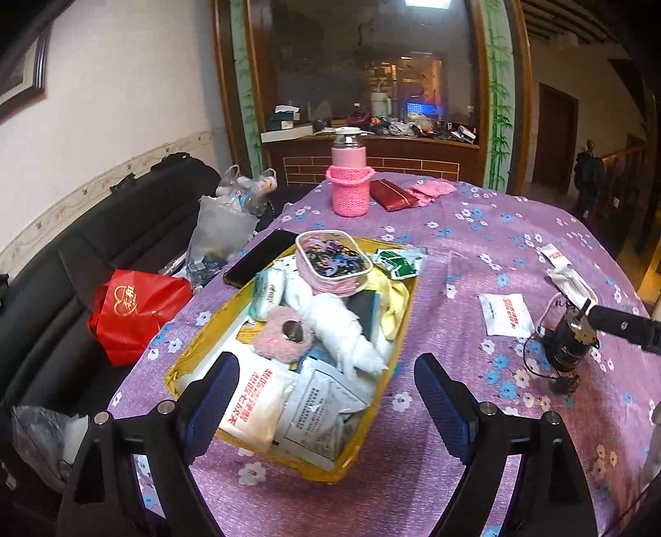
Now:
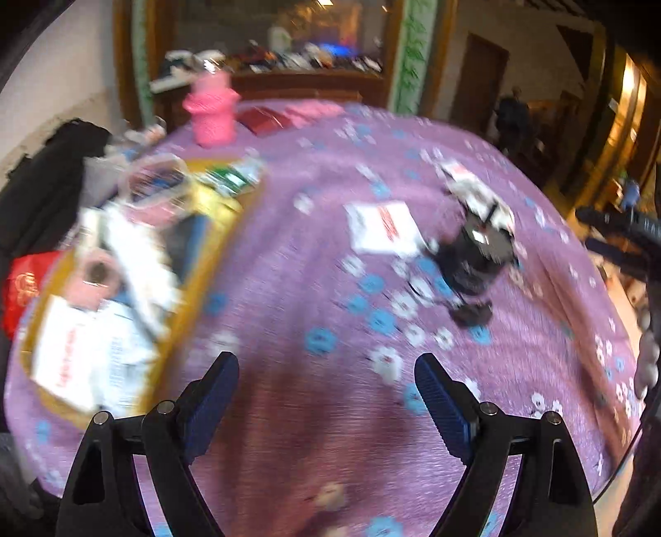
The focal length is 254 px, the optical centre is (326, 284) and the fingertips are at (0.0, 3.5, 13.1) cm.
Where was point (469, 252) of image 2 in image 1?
[566, 337]
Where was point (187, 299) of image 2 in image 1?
[388, 365]
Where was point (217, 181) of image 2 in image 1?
[386, 263]
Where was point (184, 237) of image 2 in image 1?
[362, 310]
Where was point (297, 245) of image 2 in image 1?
[448, 328]
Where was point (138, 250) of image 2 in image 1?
[341, 319]
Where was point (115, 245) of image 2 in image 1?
[300, 305]
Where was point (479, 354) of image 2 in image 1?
[566, 415]
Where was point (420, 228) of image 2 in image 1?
[532, 316]
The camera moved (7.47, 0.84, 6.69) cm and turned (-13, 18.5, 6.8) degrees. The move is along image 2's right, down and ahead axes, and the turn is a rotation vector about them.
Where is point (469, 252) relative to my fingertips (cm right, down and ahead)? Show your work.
Same point in image 1: (566, 337)
Lens distortion: too large to triangulate
Estimated depth ~ 19.2 cm
Right of the camera ~ 12.2 cm
Down from the camera ~ -2.8 cm
Offset = (right, down, depth) - fingertips = (12.2, -2.8, 19.2) - (0.0, 3.5, 13.1) = (12.2, -6.3, 6.1) cm
Between the fingers? no
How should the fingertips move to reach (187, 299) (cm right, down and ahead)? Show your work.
Same point in image 1: (388, 365)
Lens distortion: too large to triangulate
Estimated depth ~ 13.7 cm
Right of the camera ~ -8.4 cm
Down from the camera ~ 0.9 cm
Offset = (right, down, depth) - fingertips = (-8.4, 0.9, 13.7) - (0.0, 3.5, 13.1) = (-8.4, -2.6, 0.6) cm
Between the fingers? no
